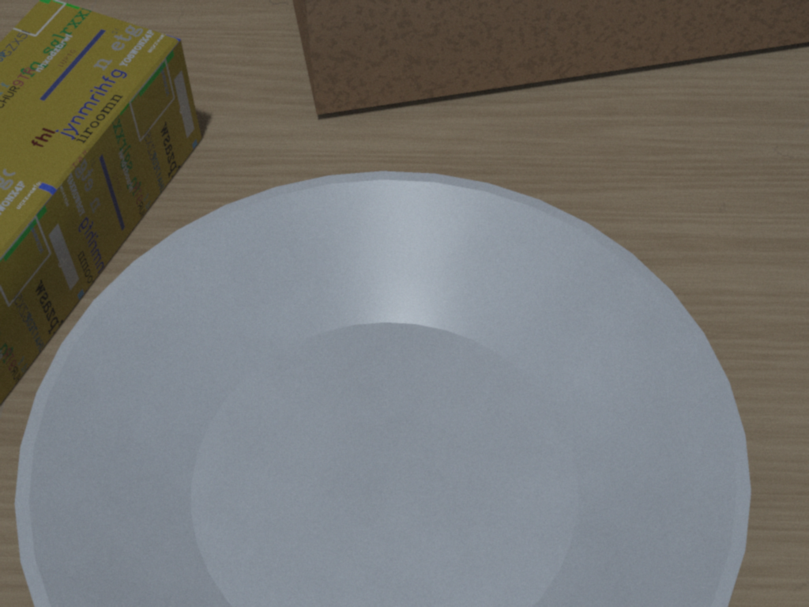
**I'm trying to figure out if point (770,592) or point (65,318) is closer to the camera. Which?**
Point (770,592).

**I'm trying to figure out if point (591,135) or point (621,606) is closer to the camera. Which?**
Point (621,606).

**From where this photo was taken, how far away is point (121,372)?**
About 11.4 inches.

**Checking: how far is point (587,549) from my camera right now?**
About 10.7 inches.

